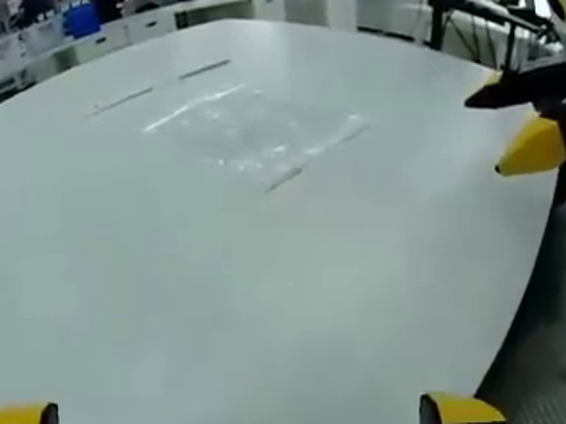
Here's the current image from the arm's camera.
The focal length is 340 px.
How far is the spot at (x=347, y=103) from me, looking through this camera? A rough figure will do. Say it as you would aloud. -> forty-three centimetres
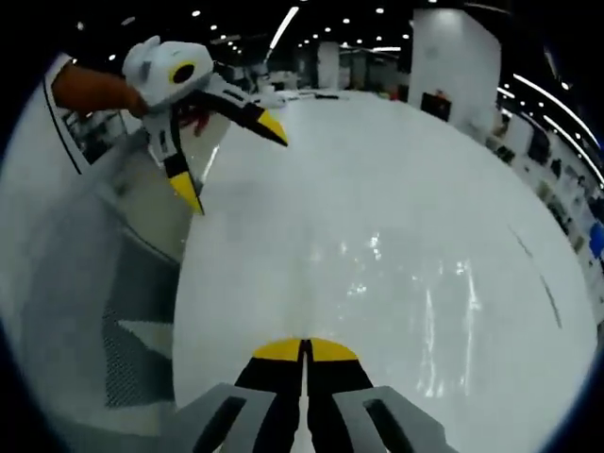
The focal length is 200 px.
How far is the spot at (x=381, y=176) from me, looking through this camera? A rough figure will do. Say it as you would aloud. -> thirty-two centimetres
